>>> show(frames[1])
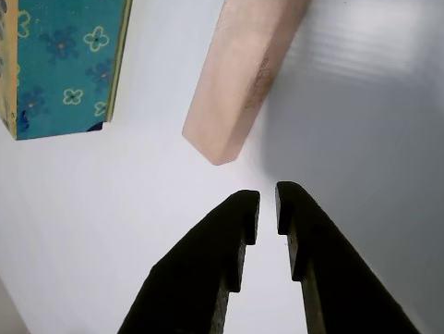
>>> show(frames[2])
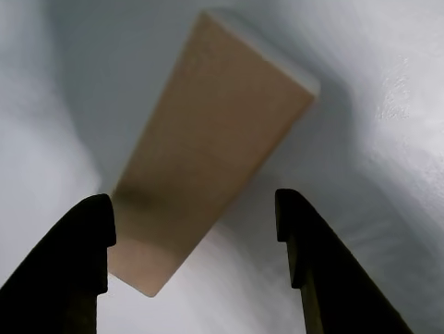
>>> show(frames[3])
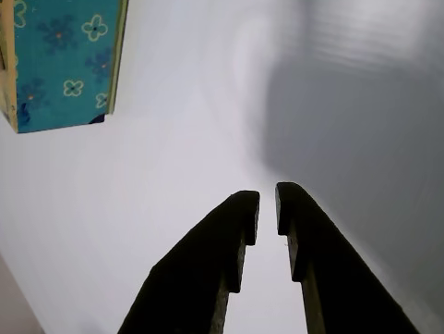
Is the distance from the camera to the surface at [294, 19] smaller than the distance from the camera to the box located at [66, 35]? yes
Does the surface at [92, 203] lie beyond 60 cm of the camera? no
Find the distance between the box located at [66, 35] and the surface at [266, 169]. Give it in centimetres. ~9.9 cm
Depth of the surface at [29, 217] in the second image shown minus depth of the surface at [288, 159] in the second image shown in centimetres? ~3.2 cm
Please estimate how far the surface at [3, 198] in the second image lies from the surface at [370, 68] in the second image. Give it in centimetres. ~13.0 cm
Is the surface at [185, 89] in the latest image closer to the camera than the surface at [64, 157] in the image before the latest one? no
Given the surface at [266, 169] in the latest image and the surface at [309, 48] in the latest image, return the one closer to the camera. the surface at [309, 48] in the latest image
